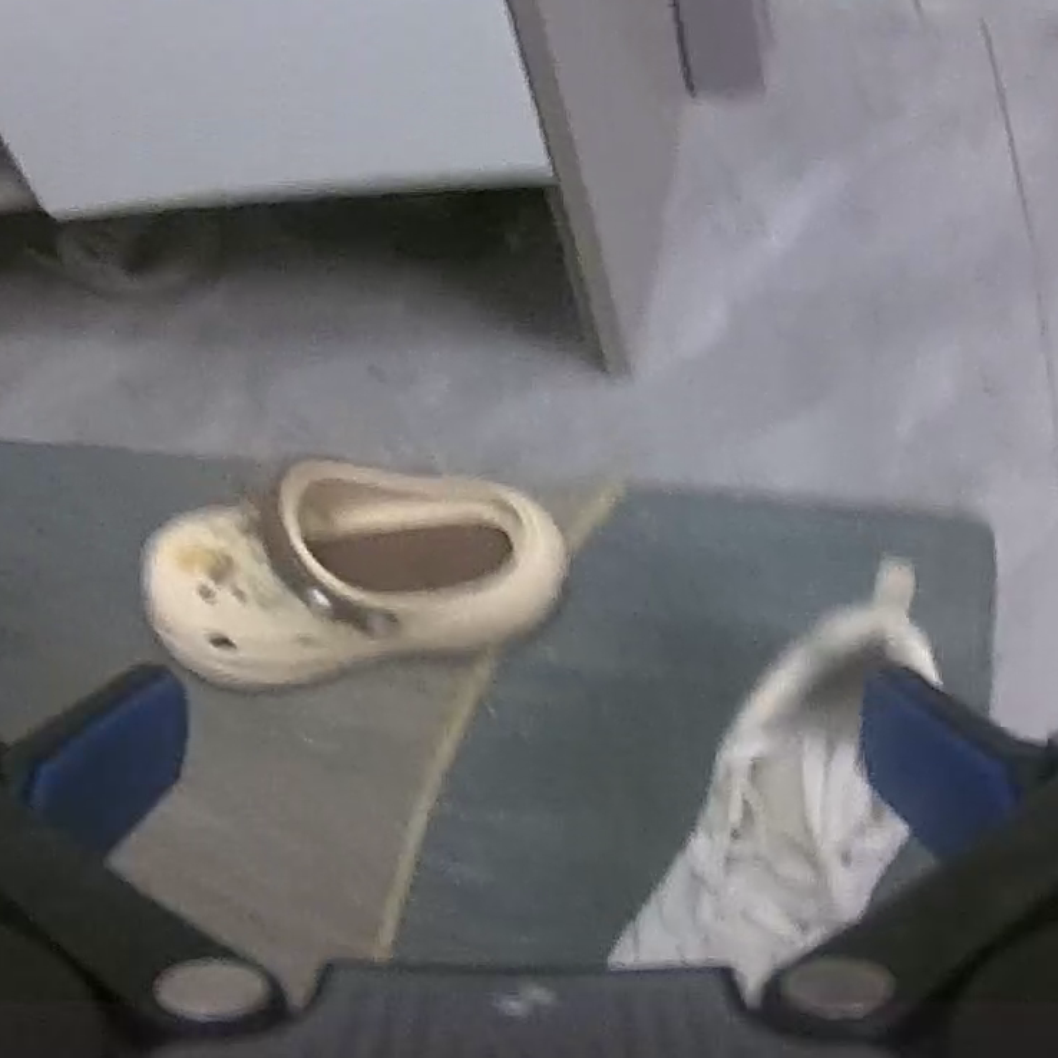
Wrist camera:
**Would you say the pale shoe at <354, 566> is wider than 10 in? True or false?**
False

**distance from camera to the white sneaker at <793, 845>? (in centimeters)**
The camera sees the white sneaker at <793, 845> at a depth of 39.8 cm.

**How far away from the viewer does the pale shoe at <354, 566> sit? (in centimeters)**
The pale shoe at <354, 566> has a depth from the camera of 58.8 cm.

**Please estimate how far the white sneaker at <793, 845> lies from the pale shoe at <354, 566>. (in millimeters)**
Straight-line distance, the white sneaker at <793, 845> to the pale shoe at <354, 566>: 294 mm.

